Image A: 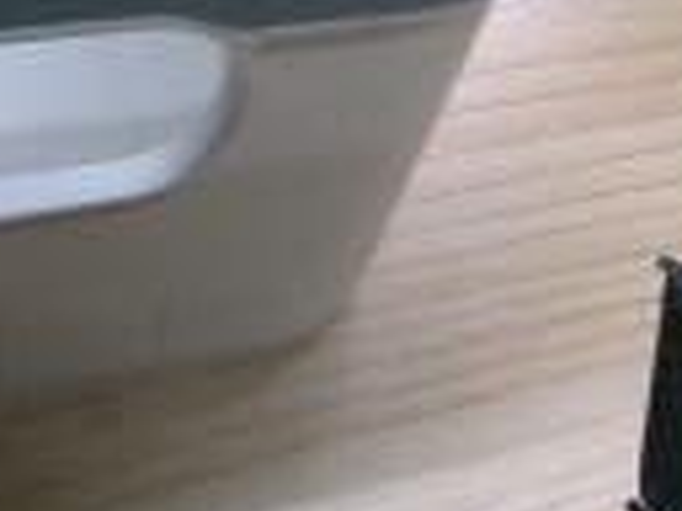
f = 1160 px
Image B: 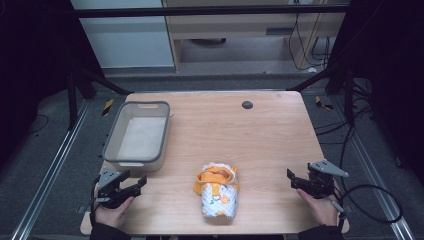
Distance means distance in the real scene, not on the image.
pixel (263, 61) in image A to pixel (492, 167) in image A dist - 4.3 inches
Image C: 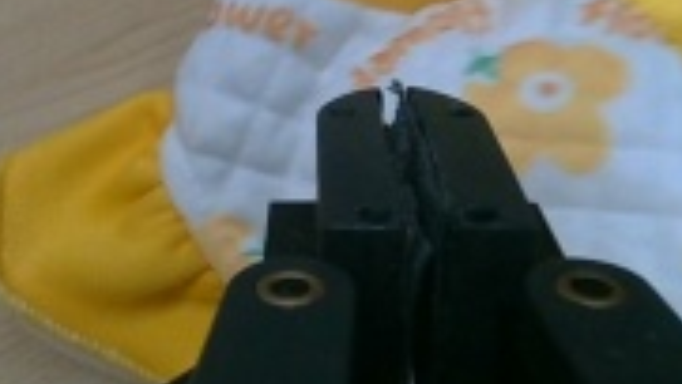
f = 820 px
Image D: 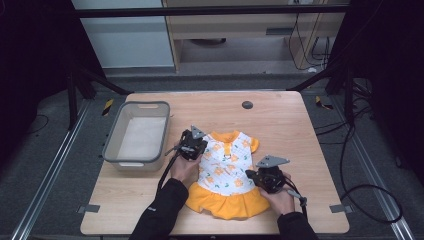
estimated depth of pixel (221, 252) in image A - 6.4 inches
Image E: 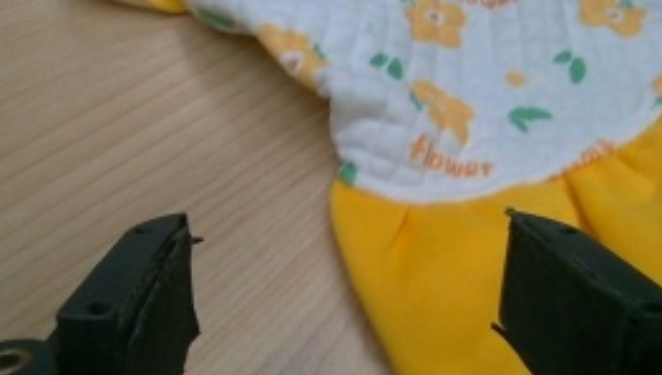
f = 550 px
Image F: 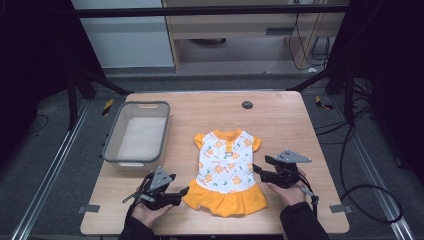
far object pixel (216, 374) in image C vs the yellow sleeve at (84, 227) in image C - The yellow sleeve at (84, 227) in image C
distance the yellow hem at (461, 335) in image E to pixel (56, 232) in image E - 4.9 inches
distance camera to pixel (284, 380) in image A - 7.4 inches
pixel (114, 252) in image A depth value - 6.0 inches
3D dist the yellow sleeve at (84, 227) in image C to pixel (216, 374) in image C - 3.4 inches
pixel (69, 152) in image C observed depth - 5.8 inches
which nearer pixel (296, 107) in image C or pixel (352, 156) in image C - Pixel (352, 156) in image C
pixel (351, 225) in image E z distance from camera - 6.6 inches
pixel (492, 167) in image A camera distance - 9.3 inches
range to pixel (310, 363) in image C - 2.5 inches
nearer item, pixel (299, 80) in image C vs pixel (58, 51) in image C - Pixel (299, 80) in image C
